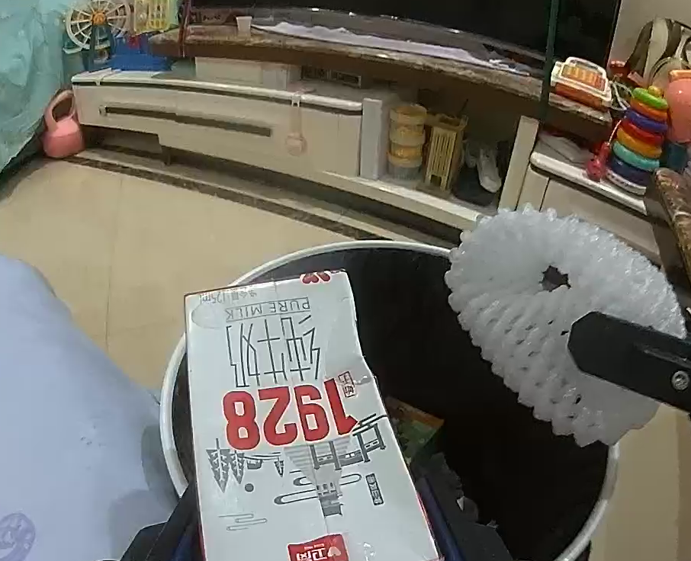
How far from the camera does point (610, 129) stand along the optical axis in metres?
0.86

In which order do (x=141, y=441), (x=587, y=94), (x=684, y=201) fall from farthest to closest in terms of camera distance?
(x=587, y=94), (x=684, y=201), (x=141, y=441)

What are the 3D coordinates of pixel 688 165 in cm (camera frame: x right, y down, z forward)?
(57.2, -22.3, 62.2)

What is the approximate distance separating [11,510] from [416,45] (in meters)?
1.17

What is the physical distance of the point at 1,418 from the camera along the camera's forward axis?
0.588ft

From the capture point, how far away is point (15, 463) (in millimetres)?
160

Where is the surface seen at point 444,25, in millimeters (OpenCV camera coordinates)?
(253, -654, 1050)

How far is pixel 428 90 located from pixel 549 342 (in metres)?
1.16

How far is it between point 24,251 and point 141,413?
4.079 feet

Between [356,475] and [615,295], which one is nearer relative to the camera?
[356,475]

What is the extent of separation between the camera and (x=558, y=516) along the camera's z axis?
0.18 meters

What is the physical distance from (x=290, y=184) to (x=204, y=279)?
0.44 meters

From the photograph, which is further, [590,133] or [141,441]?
[590,133]

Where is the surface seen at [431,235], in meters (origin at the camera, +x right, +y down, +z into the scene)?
(0.218, -0.119, 1.192)

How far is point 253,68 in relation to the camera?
118.3 cm

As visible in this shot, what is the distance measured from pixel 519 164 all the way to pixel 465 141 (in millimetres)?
220

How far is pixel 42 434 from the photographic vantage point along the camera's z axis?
174 millimetres

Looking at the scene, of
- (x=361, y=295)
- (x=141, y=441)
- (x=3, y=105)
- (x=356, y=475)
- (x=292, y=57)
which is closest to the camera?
(x=356, y=475)

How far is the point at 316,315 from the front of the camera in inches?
4.70

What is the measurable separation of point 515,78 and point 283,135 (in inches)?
23.89

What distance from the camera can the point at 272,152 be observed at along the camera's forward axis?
1252 mm

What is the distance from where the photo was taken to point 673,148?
31.36 inches
